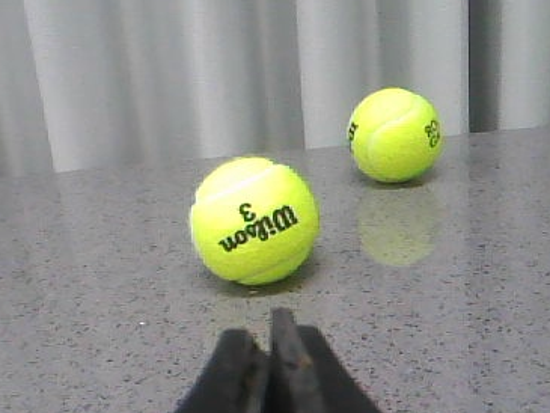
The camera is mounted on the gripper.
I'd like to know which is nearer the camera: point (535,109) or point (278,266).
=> point (278,266)
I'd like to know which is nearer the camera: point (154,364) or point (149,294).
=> point (154,364)
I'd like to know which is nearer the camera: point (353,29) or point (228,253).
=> point (228,253)
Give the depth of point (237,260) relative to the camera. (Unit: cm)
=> 37.3 cm
